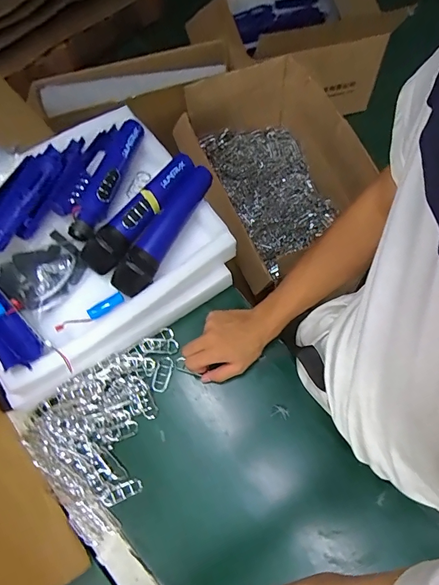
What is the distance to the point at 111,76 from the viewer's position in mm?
1280

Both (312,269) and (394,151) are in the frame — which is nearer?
(394,151)

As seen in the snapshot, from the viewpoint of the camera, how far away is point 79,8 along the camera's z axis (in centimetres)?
183.5

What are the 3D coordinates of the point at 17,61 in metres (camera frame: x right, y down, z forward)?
(-0.811, -0.914, 1.862)

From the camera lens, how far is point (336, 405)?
397mm

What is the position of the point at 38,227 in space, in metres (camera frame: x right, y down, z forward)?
(-0.245, -0.079, 0.574)

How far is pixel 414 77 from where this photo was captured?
1.286ft

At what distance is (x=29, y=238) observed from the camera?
573 millimetres

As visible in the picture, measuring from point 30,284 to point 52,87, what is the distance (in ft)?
3.018

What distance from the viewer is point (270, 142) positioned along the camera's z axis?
44.17 inches

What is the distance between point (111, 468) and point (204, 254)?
32.6cm

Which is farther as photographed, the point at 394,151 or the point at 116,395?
the point at 116,395

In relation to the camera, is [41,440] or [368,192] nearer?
[368,192]

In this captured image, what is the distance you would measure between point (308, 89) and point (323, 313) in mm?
690

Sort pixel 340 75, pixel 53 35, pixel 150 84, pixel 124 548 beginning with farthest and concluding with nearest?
pixel 53 35, pixel 340 75, pixel 150 84, pixel 124 548

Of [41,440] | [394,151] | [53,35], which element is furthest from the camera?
[53,35]

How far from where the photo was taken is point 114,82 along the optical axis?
1.290 m

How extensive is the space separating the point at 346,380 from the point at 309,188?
0.803 m

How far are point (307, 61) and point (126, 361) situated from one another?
1446 millimetres

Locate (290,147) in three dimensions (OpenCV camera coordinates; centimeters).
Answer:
(20.6, -38.5, 110.9)

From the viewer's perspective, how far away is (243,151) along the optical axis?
110.3cm

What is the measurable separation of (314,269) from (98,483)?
41.0cm

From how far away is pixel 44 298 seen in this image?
0.527m
